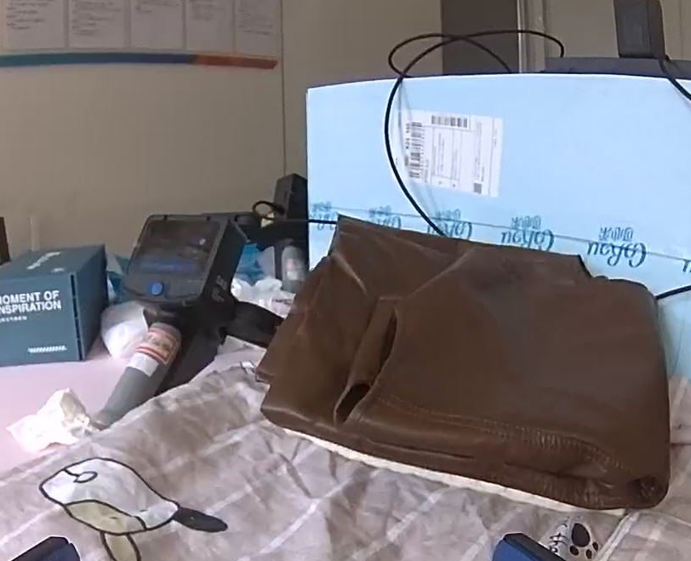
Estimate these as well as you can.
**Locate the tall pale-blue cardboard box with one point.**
<522, 177>

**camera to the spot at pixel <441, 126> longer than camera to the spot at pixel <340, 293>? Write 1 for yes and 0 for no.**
1

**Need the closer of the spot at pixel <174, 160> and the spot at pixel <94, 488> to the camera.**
The spot at pixel <94, 488>.

